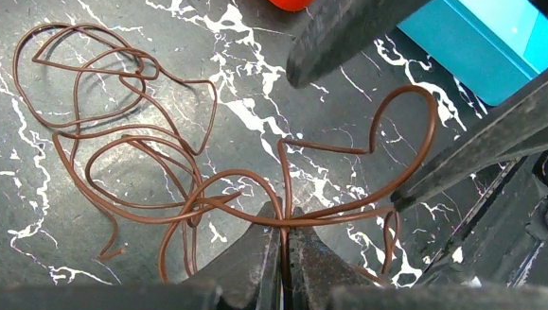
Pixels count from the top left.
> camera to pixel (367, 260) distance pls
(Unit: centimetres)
The camera is 29.9 cm from pixel (367, 260).
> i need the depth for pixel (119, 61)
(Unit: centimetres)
That's 26.2 cm.
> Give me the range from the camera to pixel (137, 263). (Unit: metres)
It's roughly 0.244 m from the lens.
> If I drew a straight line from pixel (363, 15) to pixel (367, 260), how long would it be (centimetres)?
It's about 23.6 cm.
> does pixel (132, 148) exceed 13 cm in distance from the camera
yes
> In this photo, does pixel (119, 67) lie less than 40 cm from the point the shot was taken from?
yes
